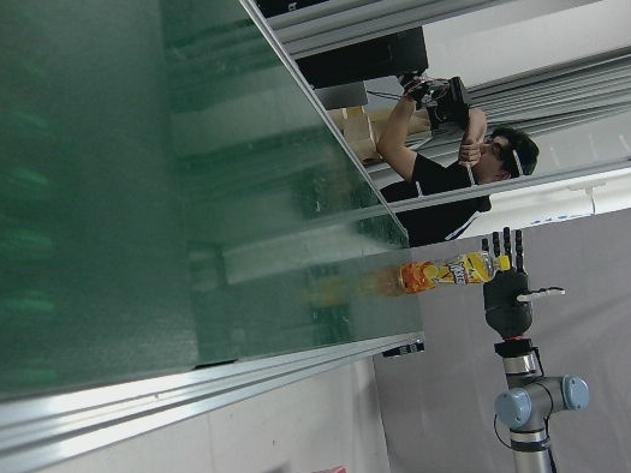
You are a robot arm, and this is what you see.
Seen from the camera, the spot at (309, 124) lies at a depth of 587 millimeters.
The spot at (216, 156) has a depth from the camera of 302 millimeters.
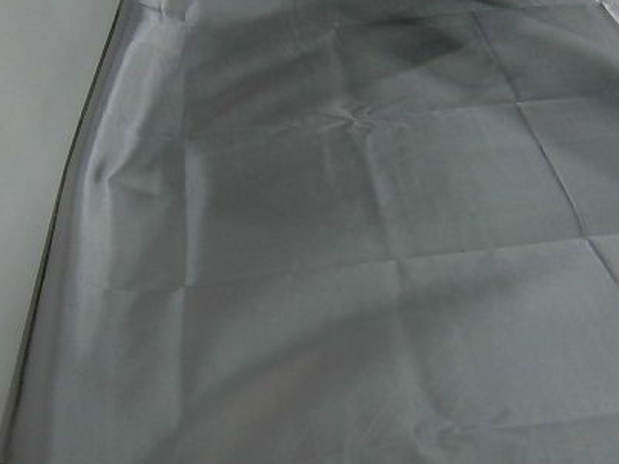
Seen from the camera, the spot at (336, 91) lies at a depth of 800 millimeters.
The spot at (478, 16) has a depth from the camera of 919 millimeters.
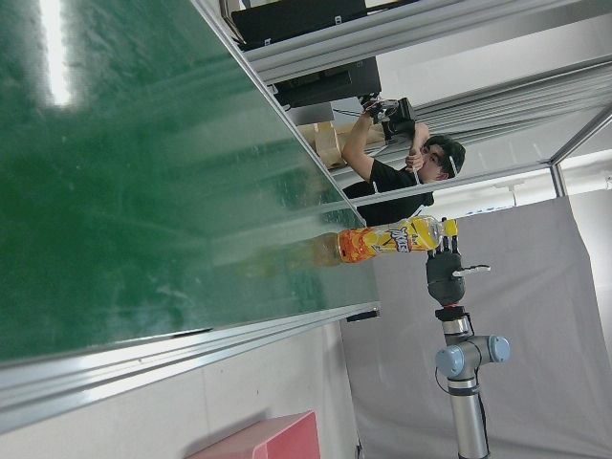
Seen from the camera, the spot at (189, 104) lies at a depth of 300 millimeters.
The spot at (262, 289) has a depth from the camera of 383 millimeters.
